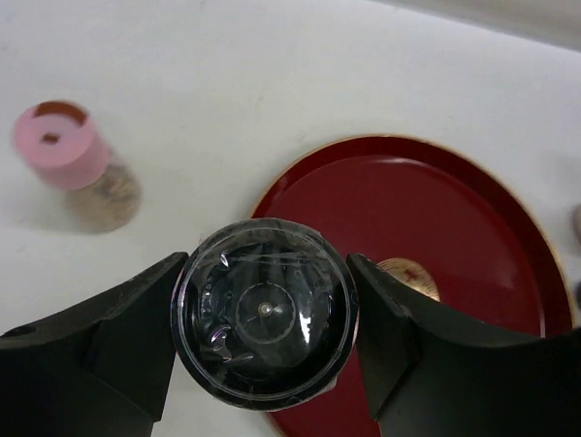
Looking at this photo, what's the depth of the point at column 290, row 384? Give it in centimetres. -> It's 11.8 centimetres away.
Does the point at column 249, row 244 or the point at column 489, row 306 sit farther from the camera? -> That's the point at column 489, row 306.
Which lies at a shorter distance from the camera: the point at column 330, row 206 or the point at column 258, row 34? -> That's the point at column 330, row 206.
If I drew a straight line from the point at column 258, row 34 to the point at column 489, row 306, how long would it be? Give it in centimetres. -> My estimate is 35.8 centimetres.
How long would a straight line from the point at column 290, row 384 to the point at column 249, row 244 be? Give it in centimetres. -> 4.7 centimetres
